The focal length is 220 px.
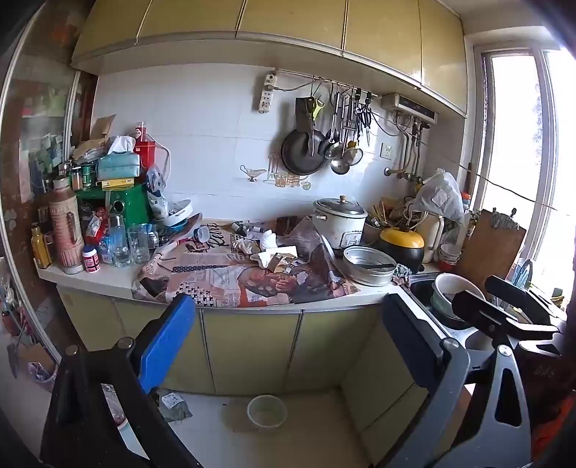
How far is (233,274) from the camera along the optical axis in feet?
2.402

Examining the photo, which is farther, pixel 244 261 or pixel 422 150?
pixel 422 150

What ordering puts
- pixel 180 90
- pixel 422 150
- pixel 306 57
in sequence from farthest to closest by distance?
pixel 422 150, pixel 180 90, pixel 306 57

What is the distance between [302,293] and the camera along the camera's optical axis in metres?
0.695

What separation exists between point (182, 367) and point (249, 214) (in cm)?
79.7

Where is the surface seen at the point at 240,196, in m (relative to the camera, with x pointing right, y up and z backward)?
(-0.235, 0.186, -1.073)

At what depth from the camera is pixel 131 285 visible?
22.05 inches

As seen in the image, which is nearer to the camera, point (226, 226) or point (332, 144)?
point (332, 144)

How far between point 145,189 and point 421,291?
49.05 inches

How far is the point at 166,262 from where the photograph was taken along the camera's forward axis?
2.378ft

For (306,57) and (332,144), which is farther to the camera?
(332,144)

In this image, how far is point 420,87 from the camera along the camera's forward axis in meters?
0.702

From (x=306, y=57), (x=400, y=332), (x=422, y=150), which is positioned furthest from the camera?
(x=422, y=150)

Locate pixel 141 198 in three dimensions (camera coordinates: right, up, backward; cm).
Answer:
(-61.7, 14.9, -79.2)

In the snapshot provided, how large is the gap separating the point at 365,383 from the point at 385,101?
1388 mm

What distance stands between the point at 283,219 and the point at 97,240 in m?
0.874

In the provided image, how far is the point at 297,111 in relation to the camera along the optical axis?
90.8 cm

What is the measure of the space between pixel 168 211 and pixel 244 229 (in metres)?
0.366

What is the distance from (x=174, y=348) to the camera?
86mm

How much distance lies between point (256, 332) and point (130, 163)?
82.4cm

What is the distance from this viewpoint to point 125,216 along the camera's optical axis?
2.255ft

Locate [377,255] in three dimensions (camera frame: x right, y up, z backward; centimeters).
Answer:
(38.7, -9.5, -92.0)

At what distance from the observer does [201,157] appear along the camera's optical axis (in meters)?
0.963
